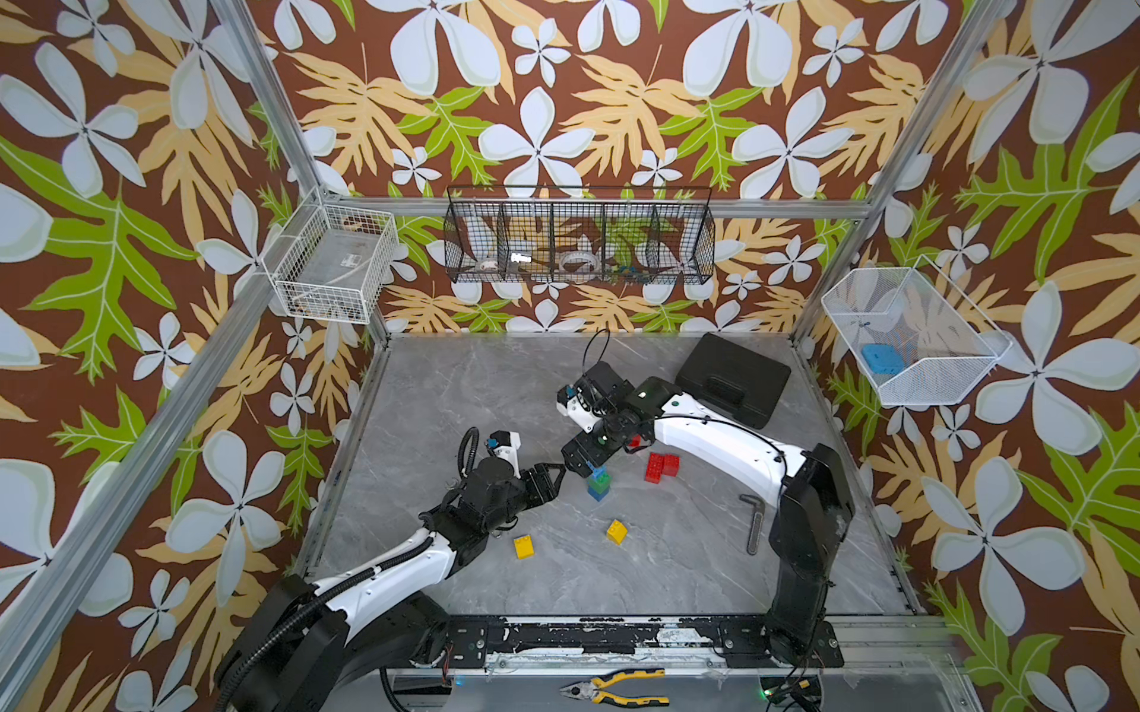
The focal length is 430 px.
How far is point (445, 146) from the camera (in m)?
0.863
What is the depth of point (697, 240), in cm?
99.3
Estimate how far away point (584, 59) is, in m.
0.748
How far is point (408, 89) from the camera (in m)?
0.786
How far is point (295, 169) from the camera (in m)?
0.862
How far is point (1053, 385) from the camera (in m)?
0.594
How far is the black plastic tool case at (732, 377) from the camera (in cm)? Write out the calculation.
Opposite edges: (688, 355), (777, 399)
True size: about 23.4 cm
Size in pixels = sqrt((777 - 688)^2 + (399 - 355)^2) = 99 px
Distance = focal length * true size / size in pixels = 430 * 23.4 / 99 = 101.6 cm
